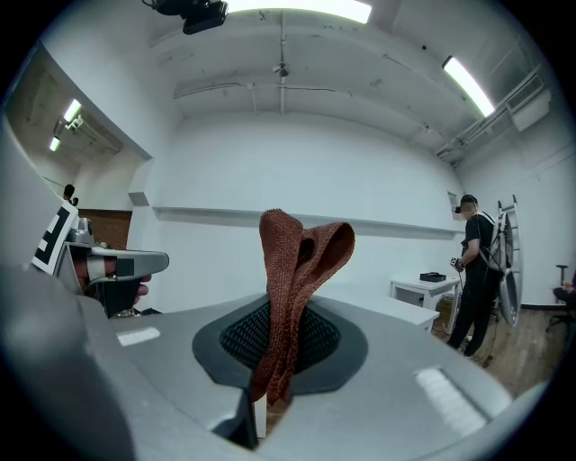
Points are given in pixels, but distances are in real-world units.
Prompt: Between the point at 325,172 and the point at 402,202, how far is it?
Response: 114cm

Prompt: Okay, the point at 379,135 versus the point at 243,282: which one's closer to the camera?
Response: the point at 243,282

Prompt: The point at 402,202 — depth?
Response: 148cm

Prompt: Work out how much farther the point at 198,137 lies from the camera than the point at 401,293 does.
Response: 22cm

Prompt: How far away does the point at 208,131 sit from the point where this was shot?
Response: 153cm

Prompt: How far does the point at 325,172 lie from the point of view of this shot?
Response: 148cm

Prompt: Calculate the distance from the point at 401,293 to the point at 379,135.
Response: 234cm

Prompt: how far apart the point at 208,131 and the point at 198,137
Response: 17cm

